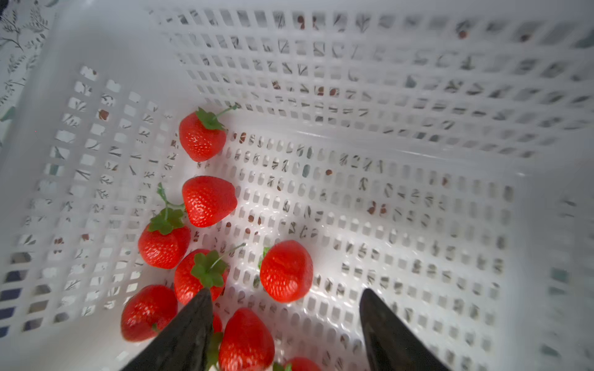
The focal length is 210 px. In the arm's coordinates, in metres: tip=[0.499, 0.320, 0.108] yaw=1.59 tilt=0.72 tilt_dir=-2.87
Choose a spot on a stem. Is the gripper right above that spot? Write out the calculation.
Stem: at (242, 245)
Going straight down, the gripper lands at: (305, 278)
Gap right in the picture ≈ -0.061 m
Gap up in the picture ≈ 0.018 m
Picture right, in the arm's axes = (cos(yaw), sin(yaw)) = (cos(1.59), sin(1.59)) = (-0.019, 1.000)
Picture up, in the arm's axes = (-sin(yaw), cos(yaw)) = (-1.000, -0.019)
Move = gap right × picture right + gap up × picture up = -0.061 × (-0.019, 1.000) + 0.018 × (-1.000, -0.019) = (-0.017, -0.061) m
Goal = tip + move = (0.499, 0.320) + (-0.017, -0.061) = (0.482, 0.259) m
Length of the move = √((-0.017)² + (-0.061)²) = 0.063 m
Lined up (within 0.02 m)? 0.063 ≥ 0.02, so no
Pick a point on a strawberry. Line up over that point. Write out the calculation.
Strawberry: at (287, 266)
Going straight down, the gripper lands at: (305, 278)
Gap right in the picture ≈ -0.011 m
Gap up in the picture ≈ 0.008 m
Picture right, in the arm's axes = (cos(yaw), sin(yaw)) = (cos(1.59), sin(1.59)) = (-0.019, 1.000)
Picture up, in the arm's axes = (-sin(yaw), cos(yaw)) = (-1.000, -0.019)
Move = gap right × picture right + gap up × picture up = -0.011 × (-0.019, 1.000) + 0.008 × (-1.000, -0.019) = (-0.008, -0.011) m
Goal = tip + move = (0.499, 0.320) + (-0.008, -0.011) = (0.491, 0.309) m
Length of the move = √((-0.008)² + (-0.011)²) = 0.014 m
Lined up before the move (within 0.02 m)? 0.014 < 0.02, so yes
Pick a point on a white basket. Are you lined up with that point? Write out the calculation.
White basket: at (407, 152)
Going straight down, the gripper lands at: (305, 278)
Gap right in the picture ≈ 0.080 m
Gap up in the picture ≈ 0.088 m
Picture right, in the arm's axes = (cos(yaw), sin(yaw)) = (cos(1.59), sin(1.59)) = (-0.019, 1.000)
Picture up, in the arm's axes = (-sin(yaw), cos(yaw)) = (-1.000, -0.019)
Move = gap right × picture right + gap up × picture up = 0.080 × (-0.019, 1.000) + 0.088 × (-1.000, -0.019) = (-0.090, 0.078) m
Goal = tip + move = (0.499, 0.320) + (-0.090, 0.078) = (0.409, 0.398) m
Length of the move = √((-0.090)² + 0.078²) = 0.119 m
Lined up (within 0.02 m)? 0.119 ≥ 0.02, so no
